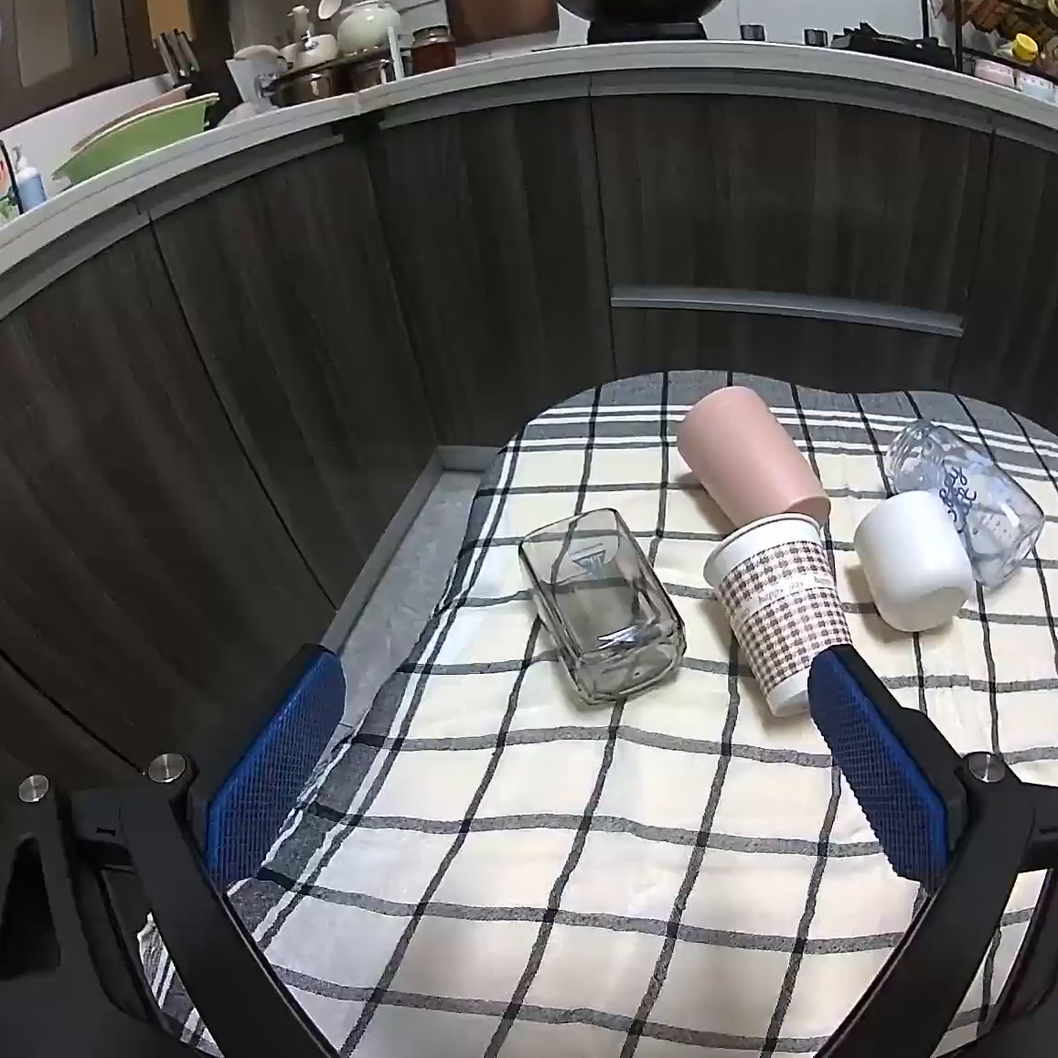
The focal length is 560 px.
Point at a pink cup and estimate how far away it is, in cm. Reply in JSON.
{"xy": [737, 449], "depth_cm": 35.9}
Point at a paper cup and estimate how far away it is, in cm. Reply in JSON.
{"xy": [767, 572], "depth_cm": 27.9}
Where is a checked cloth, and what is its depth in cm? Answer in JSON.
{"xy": [514, 870], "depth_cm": 22.4}
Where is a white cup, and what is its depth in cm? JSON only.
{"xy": [910, 548], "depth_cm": 28.2}
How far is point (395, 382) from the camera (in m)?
0.98
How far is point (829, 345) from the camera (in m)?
0.82
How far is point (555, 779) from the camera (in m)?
0.26
